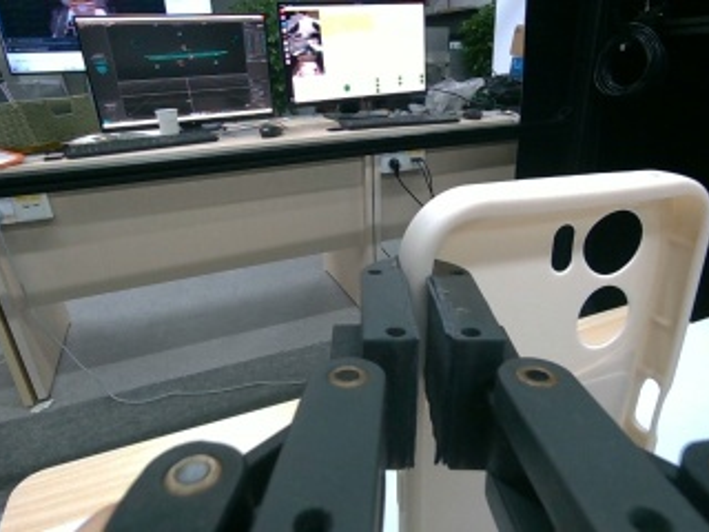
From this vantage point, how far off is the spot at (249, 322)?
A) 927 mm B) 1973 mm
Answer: B
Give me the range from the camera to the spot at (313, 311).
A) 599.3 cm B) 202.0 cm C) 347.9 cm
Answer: B
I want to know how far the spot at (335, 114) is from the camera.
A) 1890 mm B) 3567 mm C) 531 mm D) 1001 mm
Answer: A
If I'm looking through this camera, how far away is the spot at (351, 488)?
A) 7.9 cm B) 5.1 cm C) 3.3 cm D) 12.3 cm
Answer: B
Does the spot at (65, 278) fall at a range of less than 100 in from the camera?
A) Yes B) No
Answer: A
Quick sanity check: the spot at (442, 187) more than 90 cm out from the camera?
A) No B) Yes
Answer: B
